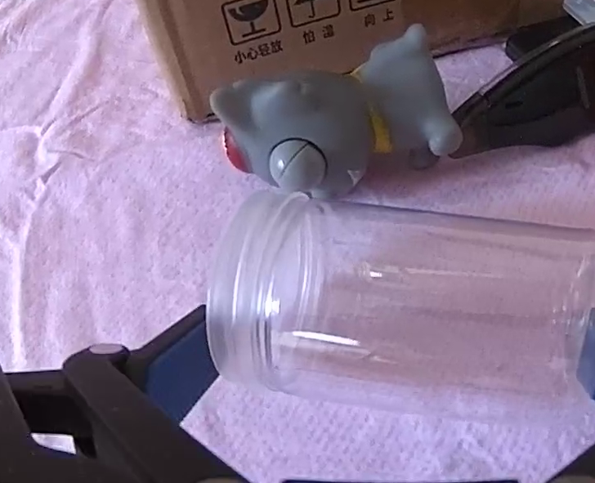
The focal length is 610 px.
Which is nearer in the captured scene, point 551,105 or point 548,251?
point 548,251

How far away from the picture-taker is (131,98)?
269 millimetres

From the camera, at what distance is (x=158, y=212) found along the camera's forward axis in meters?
0.22

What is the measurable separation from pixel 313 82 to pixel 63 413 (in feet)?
0.40

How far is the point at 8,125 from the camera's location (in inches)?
10.92

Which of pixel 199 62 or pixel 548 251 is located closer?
pixel 548 251

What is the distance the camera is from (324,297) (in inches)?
5.09

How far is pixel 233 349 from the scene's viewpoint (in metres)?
0.14

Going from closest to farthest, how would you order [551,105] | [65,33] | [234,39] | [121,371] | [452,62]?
1. [121,371]
2. [551,105]
3. [234,39]
4. [452,62]
5. [65,33]

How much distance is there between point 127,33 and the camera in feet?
1.02

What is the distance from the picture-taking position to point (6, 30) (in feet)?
1.12

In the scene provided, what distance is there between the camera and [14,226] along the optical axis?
0.23 metres

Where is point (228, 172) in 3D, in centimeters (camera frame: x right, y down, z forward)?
(-2.7, -2.6, 23.0)

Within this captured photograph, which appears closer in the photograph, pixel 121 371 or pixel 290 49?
pixel 121 371

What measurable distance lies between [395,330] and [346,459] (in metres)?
0.05

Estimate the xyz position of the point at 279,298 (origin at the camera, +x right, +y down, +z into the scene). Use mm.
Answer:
(-4, 12, 132)

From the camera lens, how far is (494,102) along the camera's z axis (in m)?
0.19

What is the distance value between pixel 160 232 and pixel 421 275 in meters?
0.12

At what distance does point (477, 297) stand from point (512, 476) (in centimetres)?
5.7

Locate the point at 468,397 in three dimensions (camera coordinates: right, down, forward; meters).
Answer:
(0.036, 0.034, 0.125)

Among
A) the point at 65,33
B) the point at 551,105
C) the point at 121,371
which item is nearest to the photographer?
the point at 121,371

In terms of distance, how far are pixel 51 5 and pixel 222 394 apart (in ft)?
0.98

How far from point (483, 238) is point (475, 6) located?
5.70 inches
